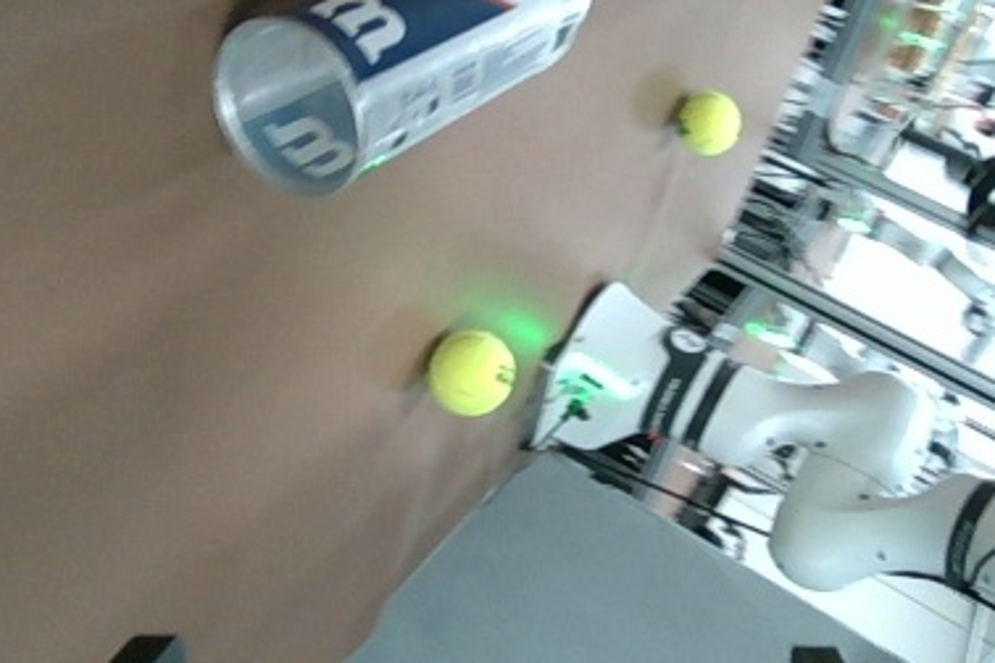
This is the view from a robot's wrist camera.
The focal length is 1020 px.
[request] Please check if the ball at [472, 369]'s width goes beyond 4 cm.
[reply] yes
